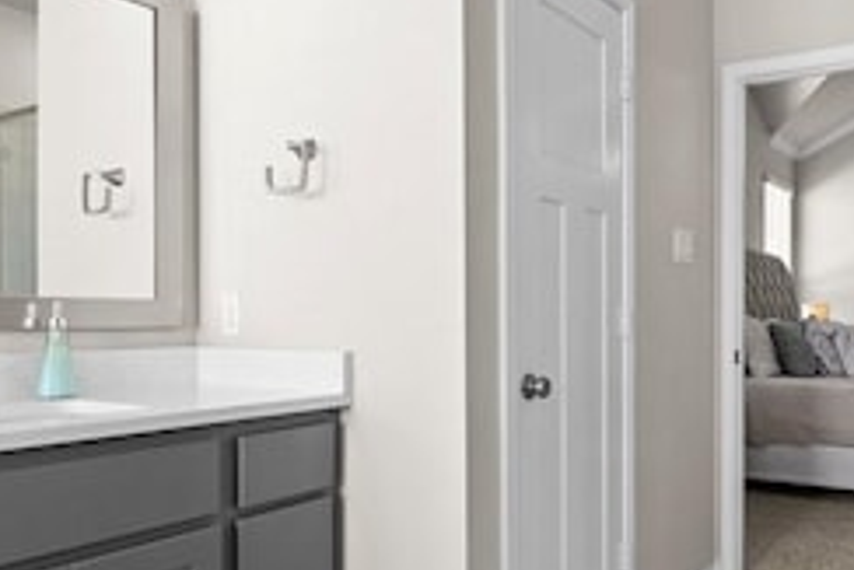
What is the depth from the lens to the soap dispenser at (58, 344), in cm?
194.9
